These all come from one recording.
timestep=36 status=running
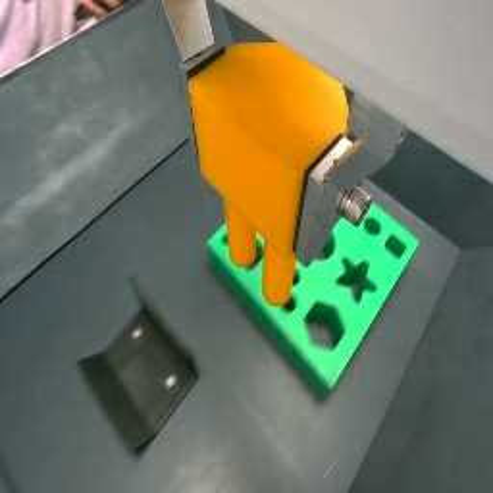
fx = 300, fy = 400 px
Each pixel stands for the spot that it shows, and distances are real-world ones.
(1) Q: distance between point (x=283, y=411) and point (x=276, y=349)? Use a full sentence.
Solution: distance from point (x=283, y=411) to point (x=276, y=349) is roughly 2.5 inches
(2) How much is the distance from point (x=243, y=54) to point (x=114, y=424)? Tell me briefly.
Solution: Straight-line distance, point (x=243, y=54) to point (x=114, y=424): 13.7 inches.
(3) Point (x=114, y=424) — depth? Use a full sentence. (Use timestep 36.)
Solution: Point (x=114, y=424) sits 14.1 inches from the camera.
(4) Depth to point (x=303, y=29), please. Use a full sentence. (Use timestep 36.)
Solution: The estimated depth of point (x=303, y=29) from the camera is 2.9 inches.
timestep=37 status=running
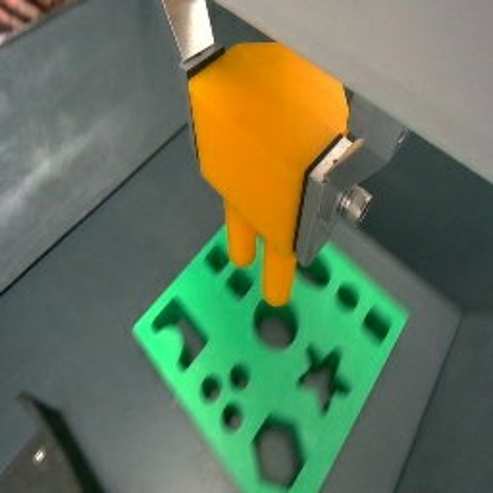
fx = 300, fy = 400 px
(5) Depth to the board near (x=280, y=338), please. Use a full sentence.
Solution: The board near (x=280, y=338) appears at a camera distance of 15.4 inches.
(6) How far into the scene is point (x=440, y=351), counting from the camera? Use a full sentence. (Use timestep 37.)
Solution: Point (x=440, y=351) sits 15.1 inches from the camera.
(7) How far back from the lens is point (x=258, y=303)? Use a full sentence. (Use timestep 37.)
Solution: The camera is separated from point (x=258, y=303) by 14.3 inches.
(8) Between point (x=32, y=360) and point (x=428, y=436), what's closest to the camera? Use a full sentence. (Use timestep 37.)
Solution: Weighing point (x=32, y=360) against point (x=428, y=436) for camera distance, the nearer is point (x=428, y=436).
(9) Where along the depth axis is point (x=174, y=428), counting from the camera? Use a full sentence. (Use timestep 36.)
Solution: The depth of point (x=174, y=428) is 15.4 inches.
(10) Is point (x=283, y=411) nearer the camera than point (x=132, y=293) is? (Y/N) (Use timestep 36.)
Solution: Y.
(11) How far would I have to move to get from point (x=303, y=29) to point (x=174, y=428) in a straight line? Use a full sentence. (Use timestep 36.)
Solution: The Euclidean distance from point (x=303, y=29) to point (x=174, y=428) measures 15.7 inches.
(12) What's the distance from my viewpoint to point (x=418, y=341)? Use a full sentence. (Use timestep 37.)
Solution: The z-distance from the camera to point (x=418, y=341) is 15.3 inches.
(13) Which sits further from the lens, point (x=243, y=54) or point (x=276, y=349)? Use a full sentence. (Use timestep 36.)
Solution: In terms of distance to the camera, between point (x=276, y=349) and point (x=243, y=54) the larger belongs to point (x=276, y=349).
